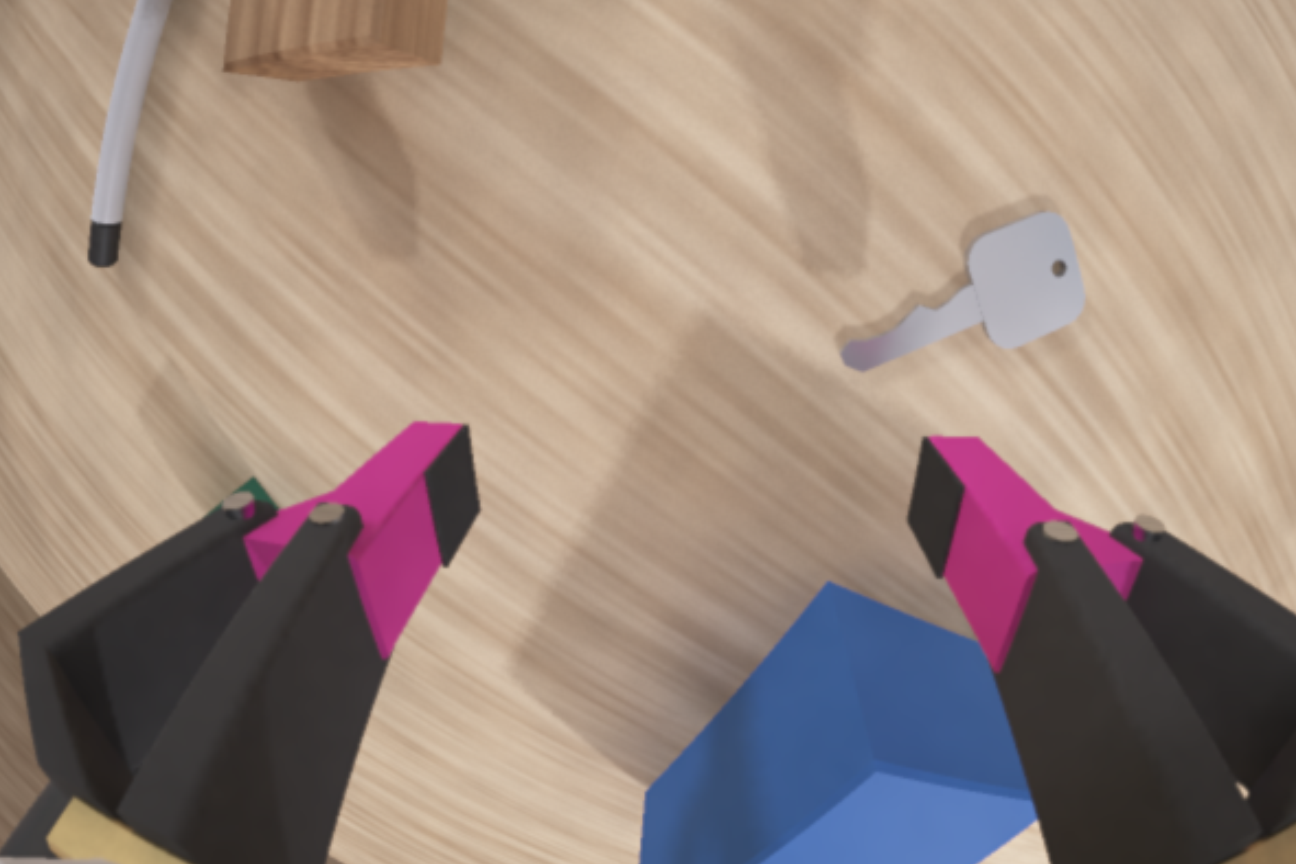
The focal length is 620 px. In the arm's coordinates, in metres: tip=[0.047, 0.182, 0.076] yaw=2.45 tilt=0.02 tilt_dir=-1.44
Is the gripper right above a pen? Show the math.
Pen: pixel (143, 58)
Going straight down, the gripper lands at: (698, 406)
Gap right in the picture ~ -0.145 m
Gap up in the picture ~ 0.089 m
Picture right, in the arm's axes = (cos(yaw), sin(yaw)) = (cos(2.45), sin(2.45)) = (-0.770, 0.638)
Picture up, in the arm's axes = (-sin(yaw), cos(yaw)) = (-0.638, -0.770)
Move = gap right * picture right + gap up * picture up = -0.145 * (-0.770, 0.638) + 0.089 * (-0.638, -0.770) = (0.055, -0.161) m
New position = tip + move = (0.047, 0.182) + (0.055, -0.161) = (0.102, 0.021) m
Length of the move = sqrt(0.055**2 + (-0.161)**2) = 0.170 m
Lined up (within 0.02 m)? 0.170 >= 0.02, so no
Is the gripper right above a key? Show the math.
Key: pixel (992, 294)
Going straight down, the gripper lands at: (698, 406)
Gap right in the picture ~ 0.060 m
Gap up in the picture ~ 0.028 m
Picture right, in the arm's axes = (cos(yaw), sin(yaw)) = (cos(2.45), sin(2.45)) = (-0.770, 0.638)
Picture up, in the arm's axes = (-sin(yaw), cos(yaw)) = (-0.638, -0.770)
Move = gap right * picture right + gap up * picture up = 0.060 * (-0.770, 0.638) + 0.028 * (-0.638, -0.770) = (-0.064, 0.017) m
New position = tip + move = (0.047, 0.182) + (-0.064, 0.017) = (-0.017, 0.199) m
Length of the move = sqrt((-0.064)**2 + 0.017**2) = 0.066 m
Lined up (within 0.02 m)? 0.066 >= 0.02, so no
